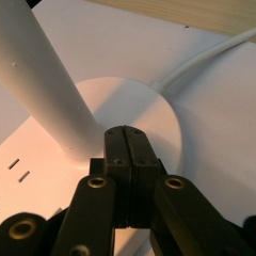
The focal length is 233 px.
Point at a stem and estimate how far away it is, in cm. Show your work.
Position in the image: (21, 64)
Endpoints: (2, 84), (48, 41)
Apparent size = sqrt((48 - 2)^2 + (84 - 41)^2) = 63 px
True size: about 2.1 cm
Distance from the camera = focal length * true size / apparent size = 233 * 2.1 / 63 = 7.8 cm
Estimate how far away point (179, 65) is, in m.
0.178
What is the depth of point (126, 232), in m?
0.083
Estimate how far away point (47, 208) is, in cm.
11.8
